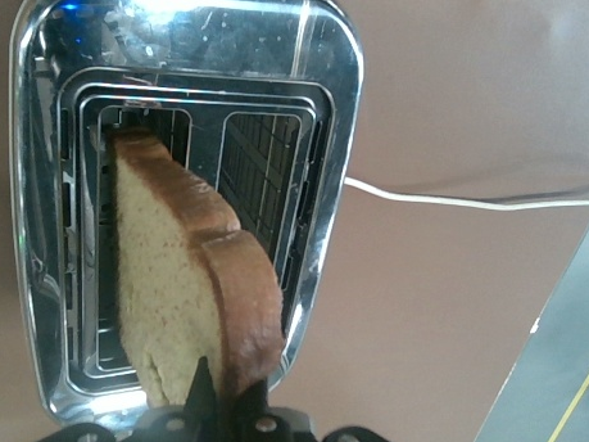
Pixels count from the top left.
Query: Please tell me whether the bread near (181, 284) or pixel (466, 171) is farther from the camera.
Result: My answer is pixel (466, 171).
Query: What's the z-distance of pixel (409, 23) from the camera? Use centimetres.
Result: The depth is 43.4 cm.
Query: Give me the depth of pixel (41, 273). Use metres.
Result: Its depth is about 0.215 m.
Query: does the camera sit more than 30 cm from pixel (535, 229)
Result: Yes
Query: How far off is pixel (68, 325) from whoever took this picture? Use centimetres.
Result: Maybe 23.3 cm.
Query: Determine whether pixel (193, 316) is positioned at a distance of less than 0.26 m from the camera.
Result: Yes
